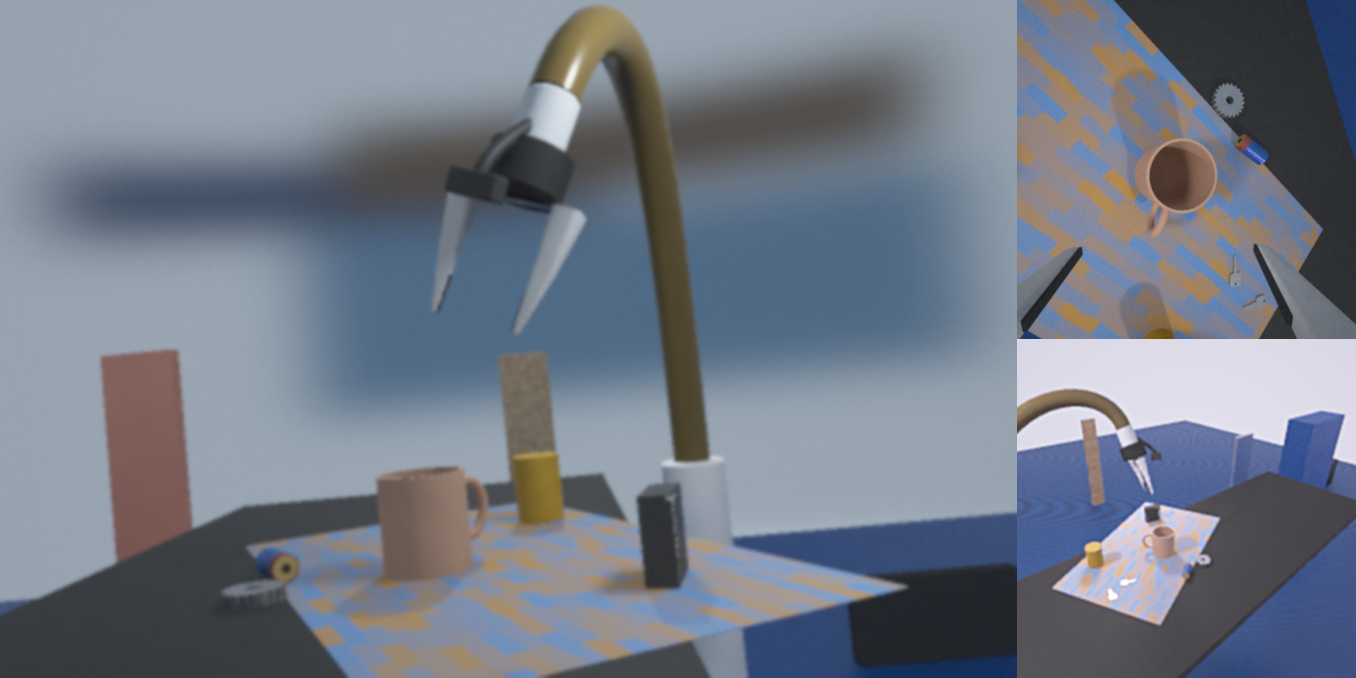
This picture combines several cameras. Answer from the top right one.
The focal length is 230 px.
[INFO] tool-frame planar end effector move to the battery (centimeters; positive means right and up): (10.7, 0.1)
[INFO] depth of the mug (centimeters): 33.3
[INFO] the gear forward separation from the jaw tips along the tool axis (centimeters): 27.2
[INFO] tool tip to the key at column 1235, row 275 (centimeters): 30.3
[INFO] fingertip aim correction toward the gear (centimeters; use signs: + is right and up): (6.1, 7.1)
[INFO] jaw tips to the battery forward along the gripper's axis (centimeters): 25.6
